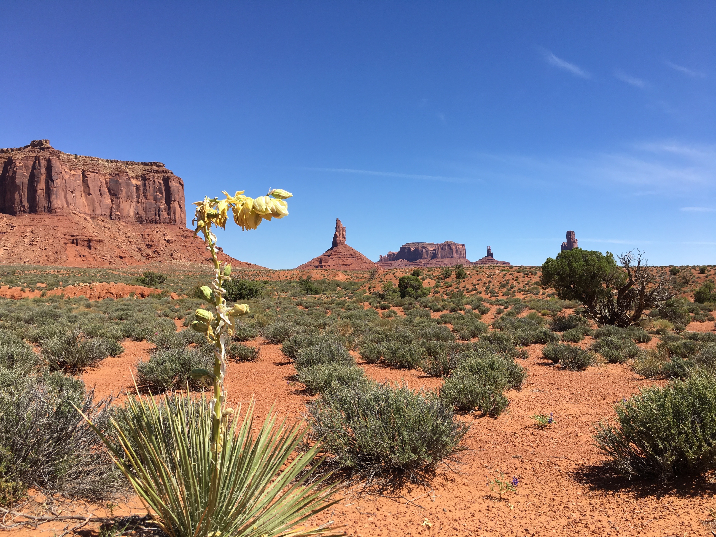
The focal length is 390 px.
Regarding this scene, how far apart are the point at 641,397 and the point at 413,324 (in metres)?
12.5

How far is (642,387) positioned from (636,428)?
1.60 meters

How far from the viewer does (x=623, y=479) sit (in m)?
3.91

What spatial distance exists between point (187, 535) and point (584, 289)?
63.0 feet

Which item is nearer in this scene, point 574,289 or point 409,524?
point 409,524

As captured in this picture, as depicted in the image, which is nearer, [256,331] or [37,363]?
[37,363]

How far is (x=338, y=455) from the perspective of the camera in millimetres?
3924

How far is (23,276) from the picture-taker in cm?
4100

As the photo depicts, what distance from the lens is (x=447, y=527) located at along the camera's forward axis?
3187 mm

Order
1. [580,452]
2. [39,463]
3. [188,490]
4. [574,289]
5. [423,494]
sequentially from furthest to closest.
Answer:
[574,289] → [580,452] → [423,494] → [39,463] → [188,490]

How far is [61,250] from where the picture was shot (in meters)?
73.3

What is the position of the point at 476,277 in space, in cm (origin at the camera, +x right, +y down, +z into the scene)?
(1309, 97, 4340)

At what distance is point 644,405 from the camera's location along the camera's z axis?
13.1 ft

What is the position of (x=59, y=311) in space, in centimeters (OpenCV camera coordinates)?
(-1106, 160, 1461)

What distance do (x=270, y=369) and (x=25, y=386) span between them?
219 inches

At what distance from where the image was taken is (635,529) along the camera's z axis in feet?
9.98

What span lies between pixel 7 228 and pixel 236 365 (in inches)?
3651

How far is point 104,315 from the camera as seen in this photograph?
16344 mm

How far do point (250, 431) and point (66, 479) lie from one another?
2.13 meters

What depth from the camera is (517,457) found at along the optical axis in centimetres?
463

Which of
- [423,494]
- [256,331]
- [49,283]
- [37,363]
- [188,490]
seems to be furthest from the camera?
[49,283]

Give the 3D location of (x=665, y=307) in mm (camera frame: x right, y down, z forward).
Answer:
(12361, 1599, 15856)

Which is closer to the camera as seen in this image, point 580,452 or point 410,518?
point 410,518
